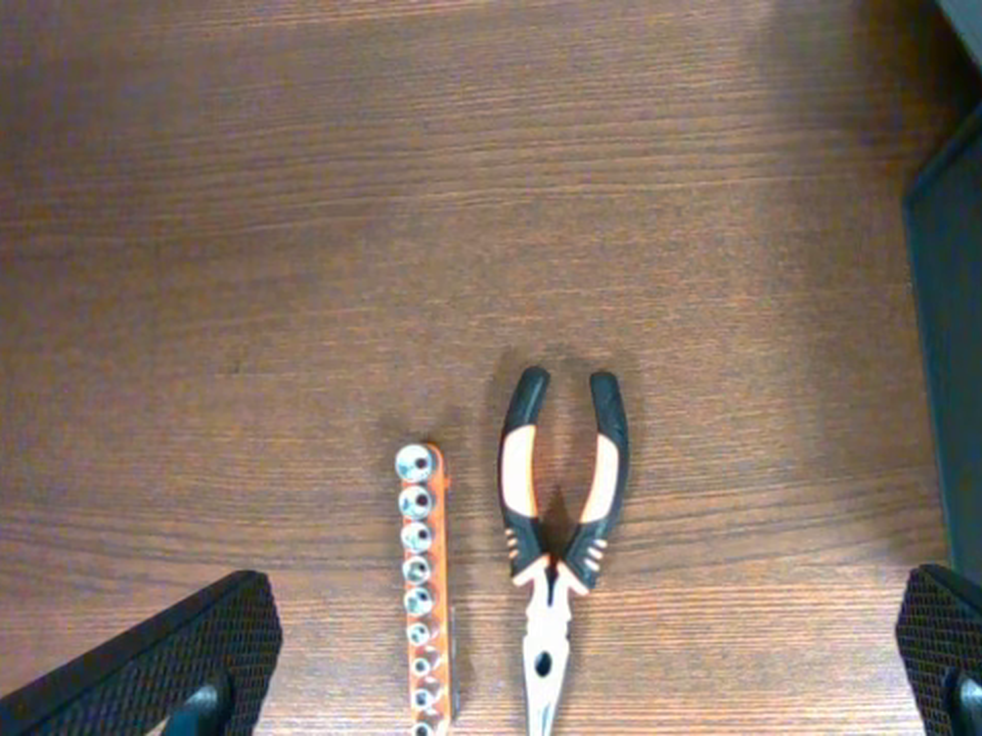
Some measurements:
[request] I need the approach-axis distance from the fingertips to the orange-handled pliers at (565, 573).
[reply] 13.4 centimetres
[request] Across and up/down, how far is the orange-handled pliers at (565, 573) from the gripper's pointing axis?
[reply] 1.0 centimetres to the left and 12.0 centimetres down
